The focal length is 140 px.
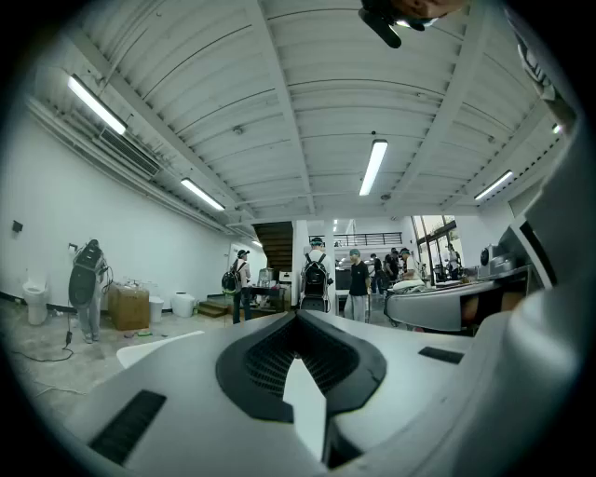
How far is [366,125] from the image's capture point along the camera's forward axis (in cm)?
139.7

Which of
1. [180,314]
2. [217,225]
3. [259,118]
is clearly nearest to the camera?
[259,118]

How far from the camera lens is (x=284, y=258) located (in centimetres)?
510.5

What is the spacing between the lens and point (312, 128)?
1.519 metres

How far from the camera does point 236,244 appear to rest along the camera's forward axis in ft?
16.977

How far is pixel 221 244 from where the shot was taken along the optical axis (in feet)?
14.704

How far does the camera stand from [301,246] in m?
4.349

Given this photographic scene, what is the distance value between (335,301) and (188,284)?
12.180 ft

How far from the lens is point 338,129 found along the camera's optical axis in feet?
4.975

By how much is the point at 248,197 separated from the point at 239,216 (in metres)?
1.122

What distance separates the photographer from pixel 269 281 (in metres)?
4.023

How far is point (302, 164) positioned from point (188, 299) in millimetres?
3601

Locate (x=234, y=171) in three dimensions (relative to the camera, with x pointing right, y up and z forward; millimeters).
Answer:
(-1149, 1200, 2292)

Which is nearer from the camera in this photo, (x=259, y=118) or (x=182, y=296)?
(x=259, y=118)

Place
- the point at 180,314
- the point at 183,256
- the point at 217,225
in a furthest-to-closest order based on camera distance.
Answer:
the point at 217,225 > the point at 183,256 > the point at 180,314

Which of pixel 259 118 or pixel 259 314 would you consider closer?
pixel 259 118

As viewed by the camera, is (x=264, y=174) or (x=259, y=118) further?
(x=264, y=174)

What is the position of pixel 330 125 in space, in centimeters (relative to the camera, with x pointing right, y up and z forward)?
(40.8, 141.6, 146.6)

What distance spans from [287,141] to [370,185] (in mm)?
1489

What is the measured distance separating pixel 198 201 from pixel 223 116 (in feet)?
8.334

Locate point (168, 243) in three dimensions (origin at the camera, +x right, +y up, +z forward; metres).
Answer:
(-3.039, -0.136, 2.614)

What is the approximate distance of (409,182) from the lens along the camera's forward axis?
2.050 metres

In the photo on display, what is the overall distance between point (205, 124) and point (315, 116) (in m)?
1.409
